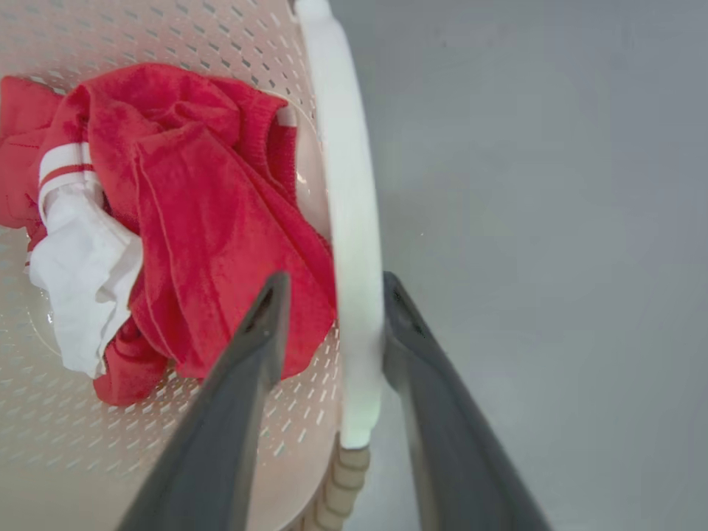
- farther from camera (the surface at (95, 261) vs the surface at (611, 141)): the surface at (611, 141)
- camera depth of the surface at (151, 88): 18.9 cm
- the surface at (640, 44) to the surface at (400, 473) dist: 32.3 cm
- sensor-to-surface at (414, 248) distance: 25.5 cm
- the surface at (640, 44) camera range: 22.6 cm
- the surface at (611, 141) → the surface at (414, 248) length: 14.0 cm
